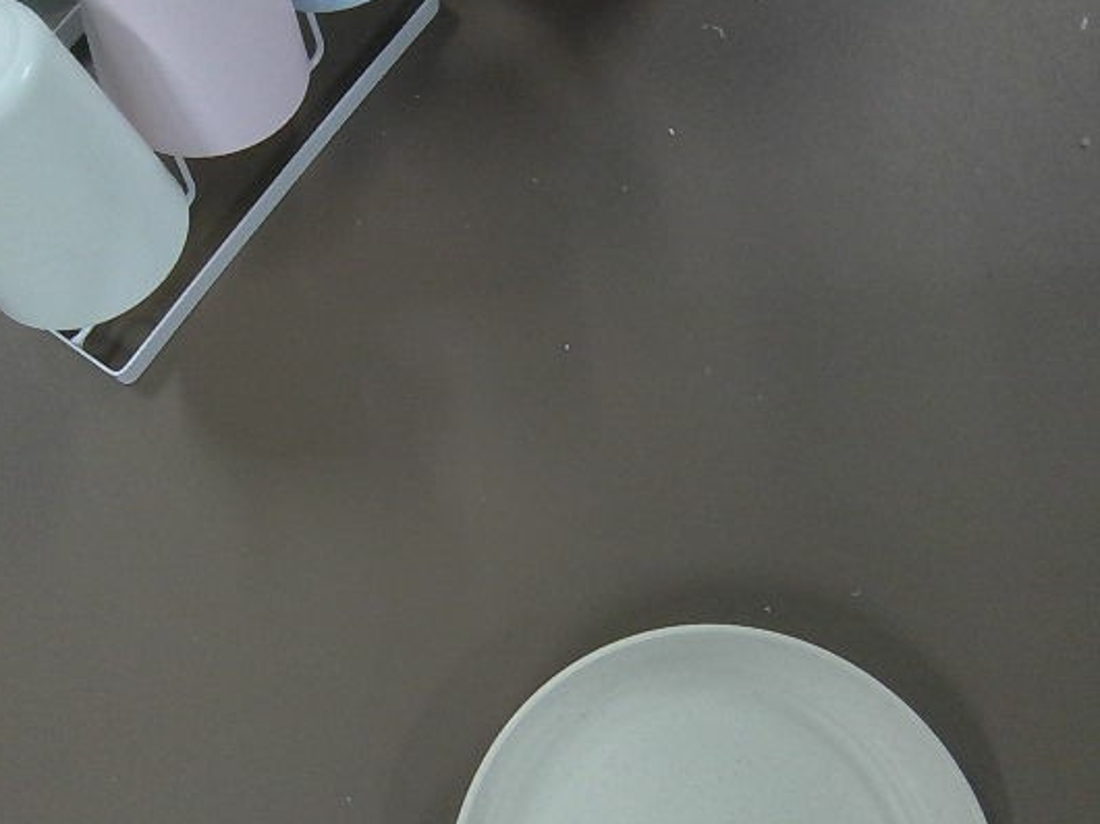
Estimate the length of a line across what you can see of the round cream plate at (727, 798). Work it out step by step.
Actual span ≈ 18.3 cm
Edge pixels: (472, 783), (968, 783)
Apparent span = 968 - 472 = 496 px
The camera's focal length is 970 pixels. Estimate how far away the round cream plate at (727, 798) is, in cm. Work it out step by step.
Distance = focal length × actual span / apparent span = 970 × 18.3 / 496 = 35.8 cm
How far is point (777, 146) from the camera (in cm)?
42.6
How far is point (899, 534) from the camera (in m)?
0.391
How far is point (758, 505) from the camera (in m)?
0.395
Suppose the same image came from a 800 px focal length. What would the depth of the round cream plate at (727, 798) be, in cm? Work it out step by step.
Distance = focal length × actual span / apparent span = 800 × 18.3 / 496 = 29.5 cm
